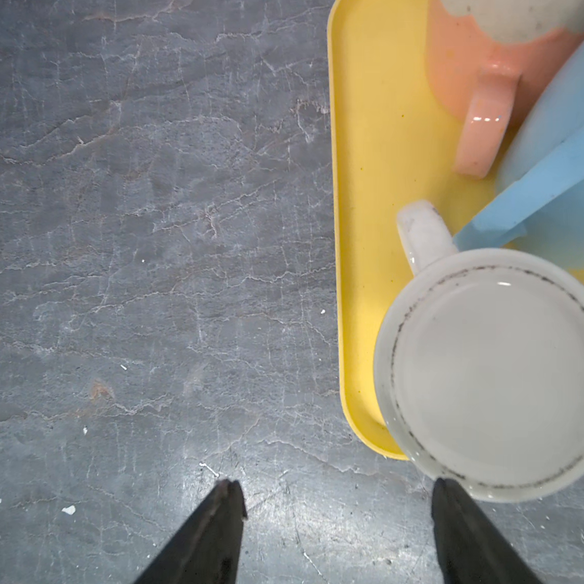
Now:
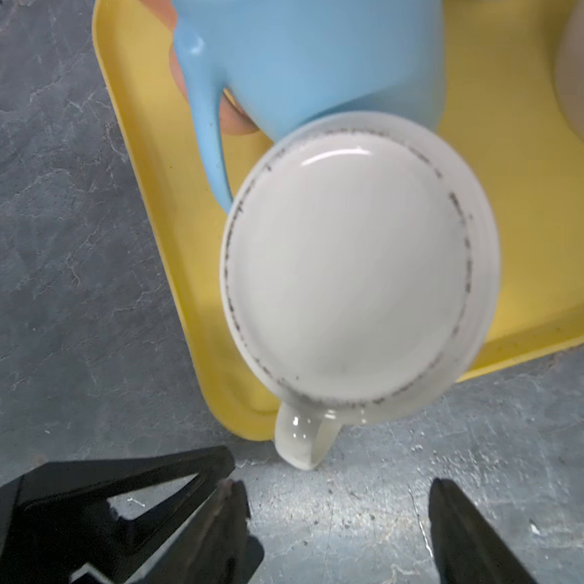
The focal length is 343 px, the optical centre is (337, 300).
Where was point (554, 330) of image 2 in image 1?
out of view
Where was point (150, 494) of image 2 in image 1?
[229, 467]
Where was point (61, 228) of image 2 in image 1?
[211, 175]
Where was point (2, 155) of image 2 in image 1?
[164, 77]
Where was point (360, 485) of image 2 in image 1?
hidden
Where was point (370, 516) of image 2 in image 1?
hidden
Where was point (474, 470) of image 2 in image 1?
[580, 545]
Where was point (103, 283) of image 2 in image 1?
[244, 246]
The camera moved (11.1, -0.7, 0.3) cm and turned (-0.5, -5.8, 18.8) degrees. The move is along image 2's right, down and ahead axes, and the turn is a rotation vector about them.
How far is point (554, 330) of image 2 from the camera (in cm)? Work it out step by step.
Same point in image 1: out of view, so can't triangulate
Depth ~ 14.2 cm
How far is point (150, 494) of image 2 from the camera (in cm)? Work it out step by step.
Same point in image 1: (229, 467)
Lens distortion: small, but non-square pixels can throw off triangulation
Depth ~ 22.5 cm
